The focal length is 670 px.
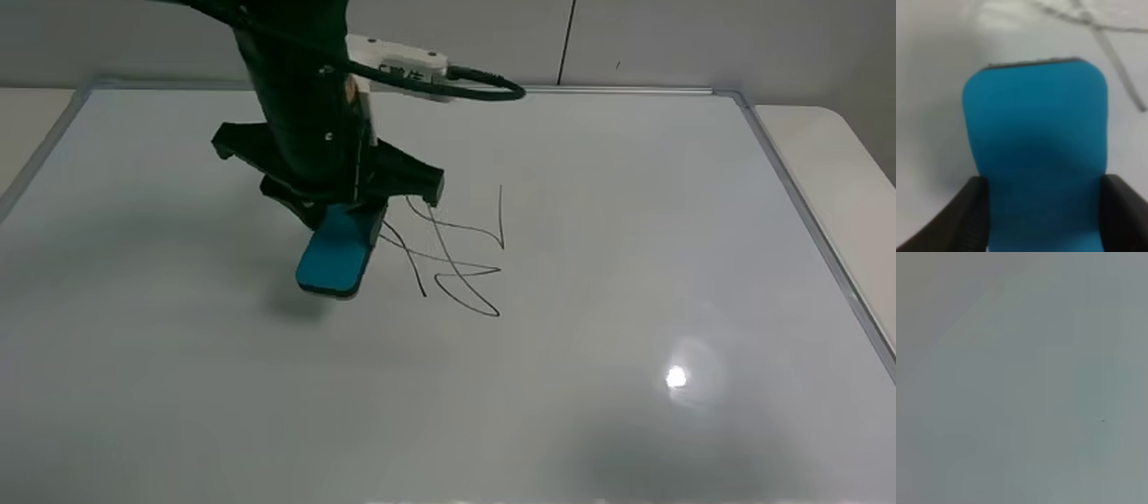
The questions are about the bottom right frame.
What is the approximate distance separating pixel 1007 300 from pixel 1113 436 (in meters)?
0.135

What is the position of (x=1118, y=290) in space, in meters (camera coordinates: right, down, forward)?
(0.072, -0.065, 0.500)

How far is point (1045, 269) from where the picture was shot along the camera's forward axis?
515 mm

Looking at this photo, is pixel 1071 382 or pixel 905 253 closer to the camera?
pixel 1071 382

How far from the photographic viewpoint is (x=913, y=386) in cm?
45.6

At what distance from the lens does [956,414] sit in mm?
443

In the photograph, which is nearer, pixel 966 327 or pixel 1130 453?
pixel 1130 453

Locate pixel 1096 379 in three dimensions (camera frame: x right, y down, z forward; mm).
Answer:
(51, 1, 456)

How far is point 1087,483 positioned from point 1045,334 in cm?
11.9

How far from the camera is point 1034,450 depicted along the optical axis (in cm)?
42.6

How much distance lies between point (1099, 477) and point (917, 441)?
0.118 metres

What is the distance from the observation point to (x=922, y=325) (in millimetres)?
485

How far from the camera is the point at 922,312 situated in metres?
0.491

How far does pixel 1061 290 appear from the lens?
501 mm

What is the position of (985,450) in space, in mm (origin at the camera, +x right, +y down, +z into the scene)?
(-23, 46, 426)

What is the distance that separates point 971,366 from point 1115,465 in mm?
121

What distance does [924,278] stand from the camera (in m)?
0.512

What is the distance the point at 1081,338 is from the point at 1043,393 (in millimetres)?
54

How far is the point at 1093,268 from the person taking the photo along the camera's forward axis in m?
0.515

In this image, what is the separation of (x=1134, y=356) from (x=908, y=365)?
0.510 feet

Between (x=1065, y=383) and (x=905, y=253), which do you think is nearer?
(x=1065, y=383)
